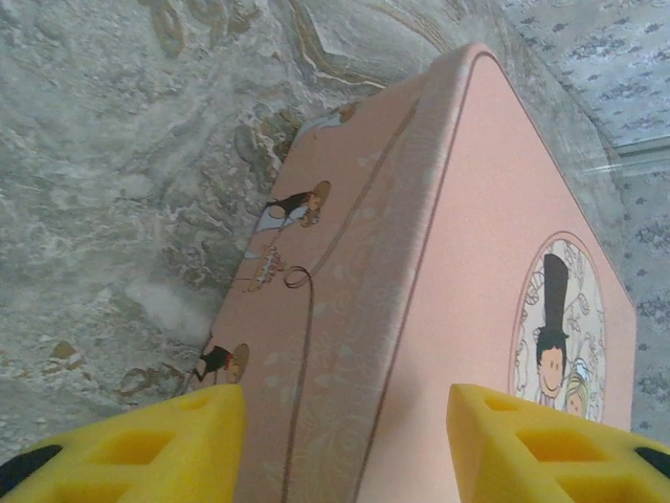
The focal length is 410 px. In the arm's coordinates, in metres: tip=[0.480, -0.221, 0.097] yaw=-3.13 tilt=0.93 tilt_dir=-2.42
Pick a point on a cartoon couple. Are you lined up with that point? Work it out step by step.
Cartoon couple: at (550, 351)
Spot straight below the gripper: (345, 406)
Offset right in the image ~ 0.104 m
Offset up in the image ~ 0.003 m
Image right, in the arm's axes = (cos(yaw), sin(yaw)) = (cos(-3.13), sin(-3.13)) = (-1.000, -0.012)
Image up, in the arm's axes = (-sin(yaw), cos(yaw)) = (0.012, -1.000)
Move = offset right * image right + offset up * image up = 0.104 * (-1.000, -0.012) + 0.003 * (0.012, -1.000) = (-0.104, -0.004) m
New position = tip + move = (0.480, -0.221) + (-0.104, -0.004) = (0.376, -0.225) m
Length of the move = sqrt((-0.104)**2 + (-0.004)**2) = 0.104 m
Lined up (within 0.02 m)? 0.104 >= 0.02, so no
